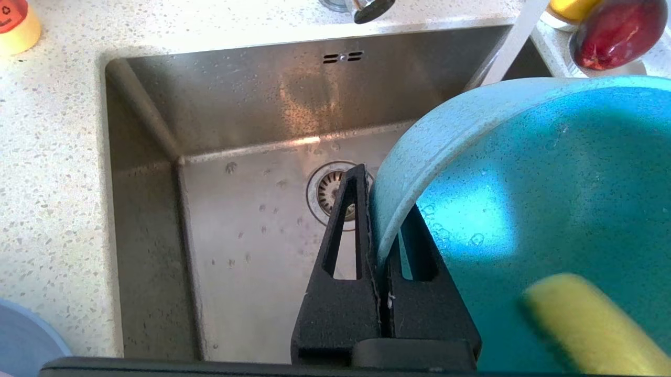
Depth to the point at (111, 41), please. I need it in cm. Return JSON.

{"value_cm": 32.6}

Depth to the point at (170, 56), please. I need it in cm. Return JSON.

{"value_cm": 34.4}

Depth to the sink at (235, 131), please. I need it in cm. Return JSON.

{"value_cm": 48.8}

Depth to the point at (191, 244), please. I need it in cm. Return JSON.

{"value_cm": 47.7}

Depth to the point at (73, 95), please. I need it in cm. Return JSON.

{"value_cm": 29.7}

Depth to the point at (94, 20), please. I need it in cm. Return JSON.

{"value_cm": 33.2}

